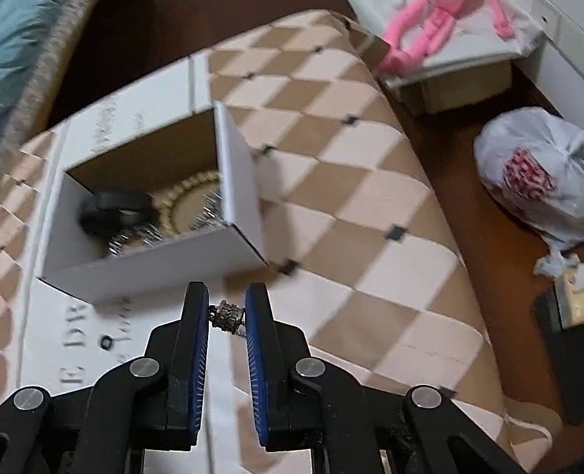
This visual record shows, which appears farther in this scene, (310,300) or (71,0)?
(71,0)

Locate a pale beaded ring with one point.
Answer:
(189, 201)

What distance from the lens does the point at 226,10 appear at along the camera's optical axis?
139.2cm

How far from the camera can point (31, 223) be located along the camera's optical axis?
0.41 m

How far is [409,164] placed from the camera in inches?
11.71

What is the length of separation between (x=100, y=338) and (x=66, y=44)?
3.197ft

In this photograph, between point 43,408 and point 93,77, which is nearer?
point 43,408

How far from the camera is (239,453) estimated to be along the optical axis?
23.2cm

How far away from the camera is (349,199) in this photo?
11.75 inches

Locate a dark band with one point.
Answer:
[115, 210]

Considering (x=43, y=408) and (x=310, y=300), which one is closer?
(x=43, y=408)

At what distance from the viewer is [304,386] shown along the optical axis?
0.08 metres

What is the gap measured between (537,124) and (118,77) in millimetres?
1543

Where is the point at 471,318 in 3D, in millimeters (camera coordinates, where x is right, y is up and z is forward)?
(123, -57, 232)

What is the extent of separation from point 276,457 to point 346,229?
173 millimetres

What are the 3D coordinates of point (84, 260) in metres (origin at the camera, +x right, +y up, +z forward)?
(-0.196, -0.026, 0.323)

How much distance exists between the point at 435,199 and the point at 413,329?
0.343 ft

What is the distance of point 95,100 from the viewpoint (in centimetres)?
137.4

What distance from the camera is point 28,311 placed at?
0.34 metres
